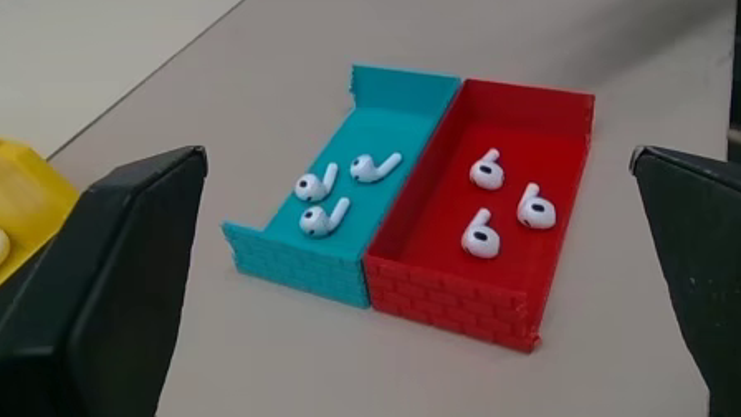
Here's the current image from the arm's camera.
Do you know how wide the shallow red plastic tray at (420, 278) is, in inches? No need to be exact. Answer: around 3 inches
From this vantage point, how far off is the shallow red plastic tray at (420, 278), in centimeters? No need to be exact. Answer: around 26 centimeters
